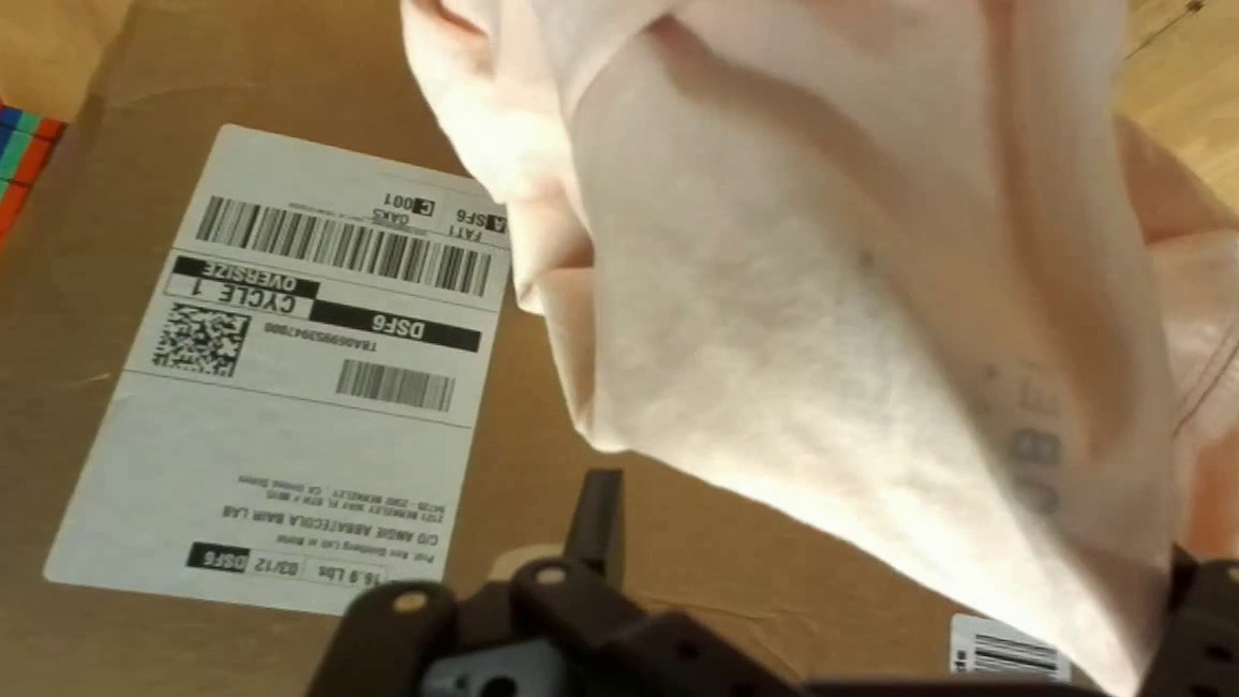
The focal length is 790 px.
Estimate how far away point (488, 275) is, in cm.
26.8
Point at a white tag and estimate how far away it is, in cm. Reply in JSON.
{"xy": [269, 486], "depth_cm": 23.1}
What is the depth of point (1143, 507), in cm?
11.7
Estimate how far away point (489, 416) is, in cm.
25.2
